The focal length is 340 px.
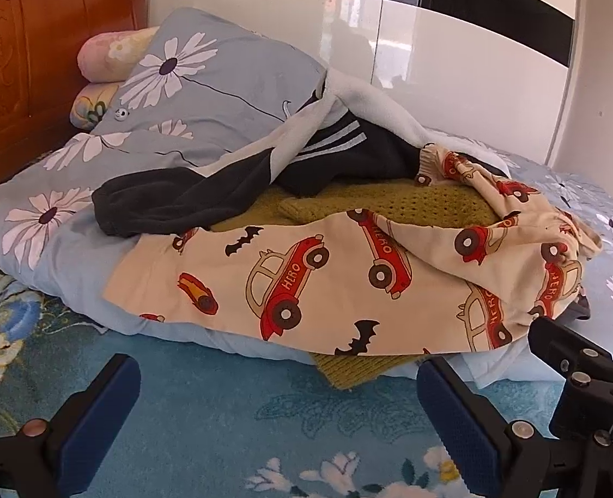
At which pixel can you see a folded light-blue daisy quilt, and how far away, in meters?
[183, 93], 0.610 meters

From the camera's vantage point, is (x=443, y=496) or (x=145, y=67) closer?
(x=443, y=496)

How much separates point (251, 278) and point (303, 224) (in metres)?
0.082

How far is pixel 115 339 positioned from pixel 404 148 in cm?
39.3

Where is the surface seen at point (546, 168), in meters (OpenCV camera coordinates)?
(0.996, -0.334, 1.091)

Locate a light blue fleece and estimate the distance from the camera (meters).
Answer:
(379, 104), 0.363 meters

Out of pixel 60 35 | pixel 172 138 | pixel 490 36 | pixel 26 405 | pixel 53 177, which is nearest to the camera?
pixel 26 405

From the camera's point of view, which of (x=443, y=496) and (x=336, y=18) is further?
(x=336, y=18)

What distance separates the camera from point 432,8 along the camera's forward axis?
1.160 meters

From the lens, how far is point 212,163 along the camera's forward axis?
46.2 centimetres

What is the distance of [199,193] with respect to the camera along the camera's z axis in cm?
38.5

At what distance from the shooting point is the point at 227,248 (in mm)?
309

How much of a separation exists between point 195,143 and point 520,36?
1.635m

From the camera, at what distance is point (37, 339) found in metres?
0.259

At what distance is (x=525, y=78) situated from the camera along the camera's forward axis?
123.2cm

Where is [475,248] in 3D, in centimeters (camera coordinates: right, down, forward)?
(14.1, -0.1, 25.3)

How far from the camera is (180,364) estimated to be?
0.280 m

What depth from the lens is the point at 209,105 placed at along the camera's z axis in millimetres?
605

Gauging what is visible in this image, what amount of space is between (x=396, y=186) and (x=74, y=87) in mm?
922
